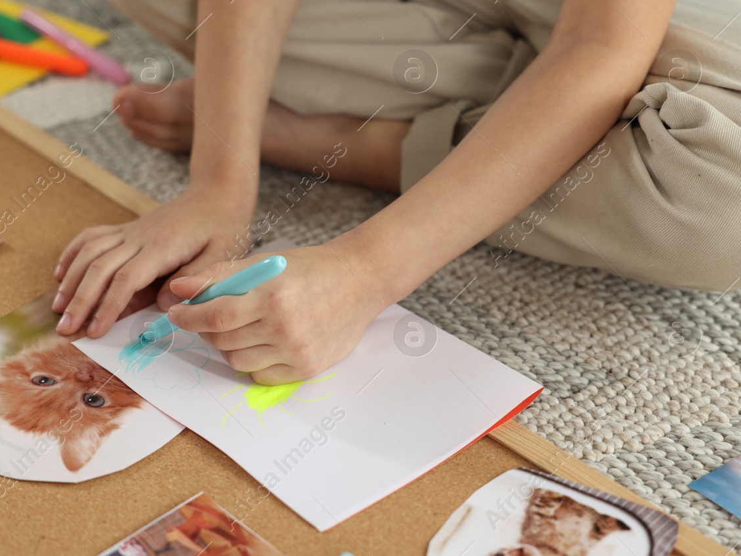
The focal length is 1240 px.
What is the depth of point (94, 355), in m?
0.594
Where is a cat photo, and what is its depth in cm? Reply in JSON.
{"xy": [32, 404], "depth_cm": 56.9}
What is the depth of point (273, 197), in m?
0.764
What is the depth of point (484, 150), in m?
0.598
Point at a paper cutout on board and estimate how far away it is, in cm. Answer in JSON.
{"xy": [328, 409], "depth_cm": 56.5}
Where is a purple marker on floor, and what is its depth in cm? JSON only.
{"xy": [77, 48], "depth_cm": 90.9}
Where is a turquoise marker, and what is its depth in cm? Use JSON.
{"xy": [223, 290], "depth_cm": 56.1}
